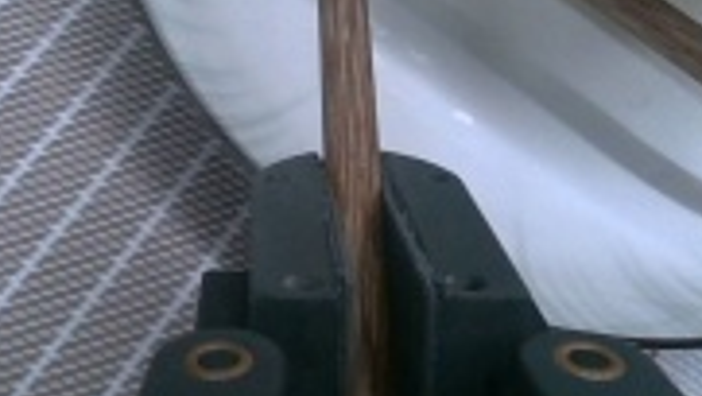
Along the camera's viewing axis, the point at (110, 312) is 15.0 cm out.
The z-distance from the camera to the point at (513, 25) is 17.2 cm.
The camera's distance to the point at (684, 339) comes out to 13.8 cm.
